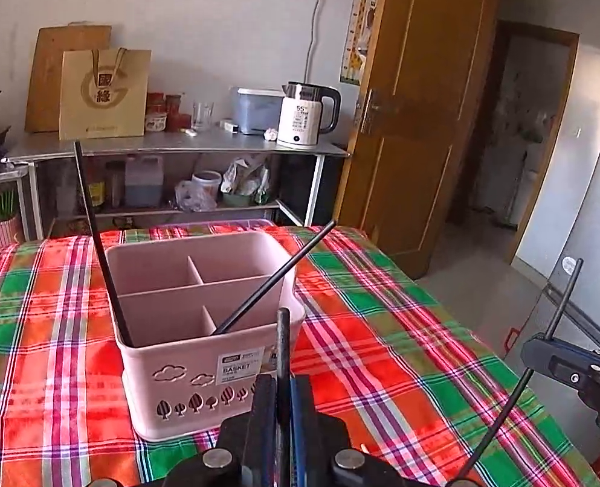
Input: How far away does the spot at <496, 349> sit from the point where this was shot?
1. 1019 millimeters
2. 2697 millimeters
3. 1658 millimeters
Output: 3
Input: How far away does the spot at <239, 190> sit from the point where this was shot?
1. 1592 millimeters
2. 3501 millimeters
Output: 1
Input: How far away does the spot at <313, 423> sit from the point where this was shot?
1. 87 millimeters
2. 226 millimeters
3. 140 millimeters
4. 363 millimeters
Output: 1
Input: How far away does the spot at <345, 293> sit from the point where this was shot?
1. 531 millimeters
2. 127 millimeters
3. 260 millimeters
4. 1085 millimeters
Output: 1
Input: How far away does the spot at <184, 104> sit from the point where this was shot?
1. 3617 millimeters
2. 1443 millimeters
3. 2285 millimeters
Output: 2
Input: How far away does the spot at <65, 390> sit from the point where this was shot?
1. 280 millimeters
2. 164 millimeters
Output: 1
